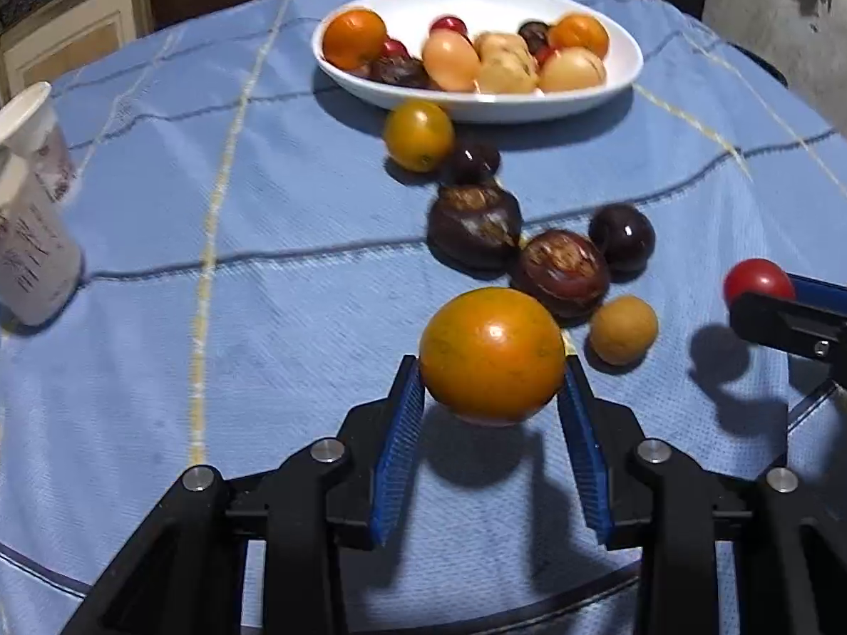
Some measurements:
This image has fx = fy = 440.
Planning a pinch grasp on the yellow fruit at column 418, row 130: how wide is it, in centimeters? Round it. 4 cm
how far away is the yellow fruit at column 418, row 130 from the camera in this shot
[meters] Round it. 0.22 m
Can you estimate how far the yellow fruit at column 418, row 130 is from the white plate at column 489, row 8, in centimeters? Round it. 25 cm
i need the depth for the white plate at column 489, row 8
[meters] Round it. 0.39 m
